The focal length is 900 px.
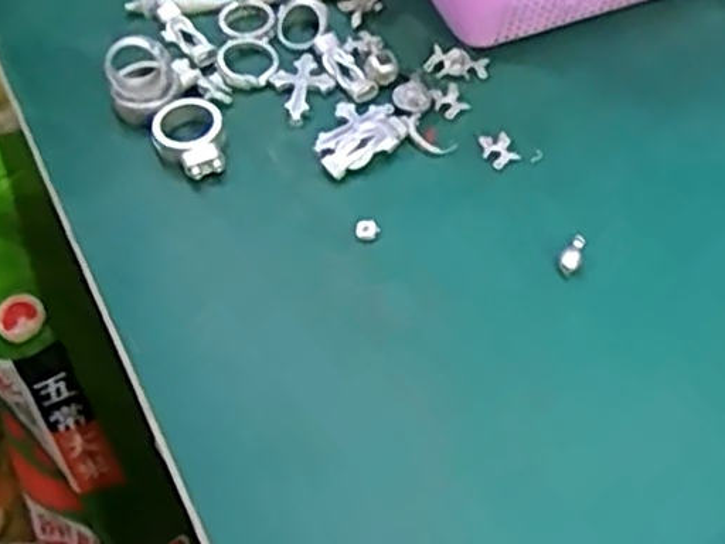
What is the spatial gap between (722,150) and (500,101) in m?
0.086

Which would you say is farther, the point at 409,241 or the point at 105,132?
the point at 105,132

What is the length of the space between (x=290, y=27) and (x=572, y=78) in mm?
118

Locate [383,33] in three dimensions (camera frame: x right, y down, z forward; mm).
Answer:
(9, -98, 372)

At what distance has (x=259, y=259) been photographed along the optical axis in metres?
0.312

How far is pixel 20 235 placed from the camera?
50.0cm

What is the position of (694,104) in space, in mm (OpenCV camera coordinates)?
(129, -65, 348)

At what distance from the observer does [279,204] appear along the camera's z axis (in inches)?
12.83

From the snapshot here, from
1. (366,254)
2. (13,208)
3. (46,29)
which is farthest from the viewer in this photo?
(13,208)

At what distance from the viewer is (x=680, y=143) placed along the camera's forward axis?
0.339m

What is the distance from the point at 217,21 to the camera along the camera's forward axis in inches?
14.70

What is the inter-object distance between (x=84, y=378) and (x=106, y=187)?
28.5cm

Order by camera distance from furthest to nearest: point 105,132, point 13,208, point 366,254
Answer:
point 13,208 → point 105,132 → point 366,254

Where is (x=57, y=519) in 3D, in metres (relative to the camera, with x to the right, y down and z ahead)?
(-0.260, 0.211, 0.777)

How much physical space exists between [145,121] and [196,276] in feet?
0.231

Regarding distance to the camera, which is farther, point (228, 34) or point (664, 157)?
point (228, 34)

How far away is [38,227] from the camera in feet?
1.641

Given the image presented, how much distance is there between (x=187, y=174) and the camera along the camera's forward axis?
0.330 m

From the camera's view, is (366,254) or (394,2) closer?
(366,254)

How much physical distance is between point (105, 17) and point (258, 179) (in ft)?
0.387

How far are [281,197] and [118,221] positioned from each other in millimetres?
58

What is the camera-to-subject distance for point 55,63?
14.68 inches

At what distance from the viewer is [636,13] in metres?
0.374
